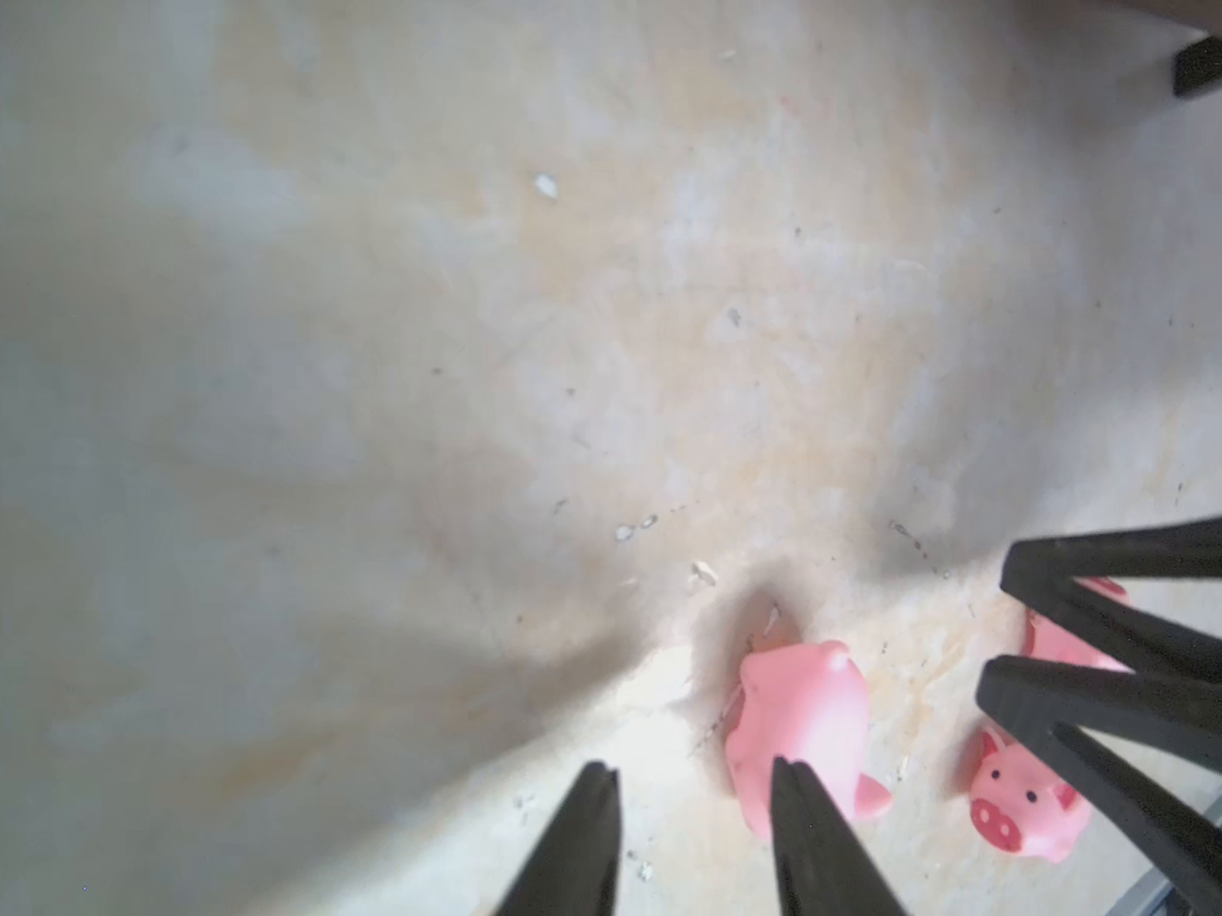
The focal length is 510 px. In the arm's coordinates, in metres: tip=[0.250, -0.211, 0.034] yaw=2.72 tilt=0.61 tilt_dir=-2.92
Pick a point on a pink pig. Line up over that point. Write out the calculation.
Pink pig: pixel (795, 714)
Going straight down, the gripper lands at: (627, 708)
Gap right in the picture ≈ 0.029 m
Gap up in the picture ≈ 0.001 m
Picture right, in the arm's axes = (cos(yaw), sin(yaw)) = (cos(2.72), sin(2.72)) = (-0.912, 0.409)
Picture up, in the arm's axes = (-sin(yaw), cos(yaw)) = (-0.409, -0.912)
Move = gap right × picture right + gap up × picture up = 0.029 × (-0.912, 0.409) + 0.001 × (-0.409, -0.912) = (-0.027, 0.011) m
New position = tip + move = (0.250, -0.211) + (-0.027, 0.011) = (0.223, -0.200) m
Length of the move = √((-0.027)² + 0.011²) = 0.029 m
Already lined up (within 0.02 m)? 0.029 ≥ 0.02, so no
